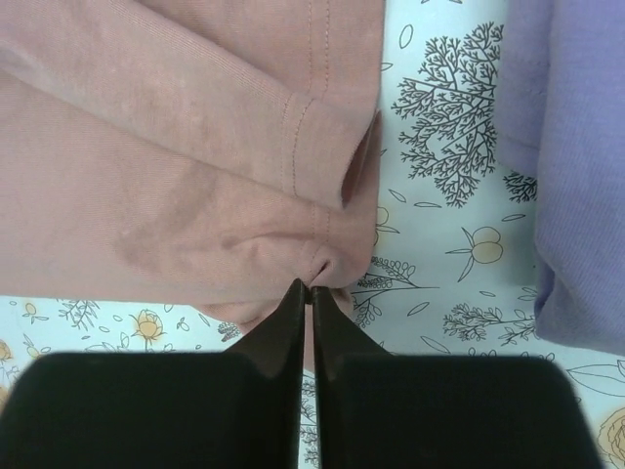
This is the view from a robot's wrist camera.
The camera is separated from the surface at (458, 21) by 0.124m.
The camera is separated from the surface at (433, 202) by 0.146m.
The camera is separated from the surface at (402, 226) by 0.152m.
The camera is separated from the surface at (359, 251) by 0.157m.
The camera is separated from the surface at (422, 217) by 0.149m.
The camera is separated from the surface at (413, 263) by 0.156m.
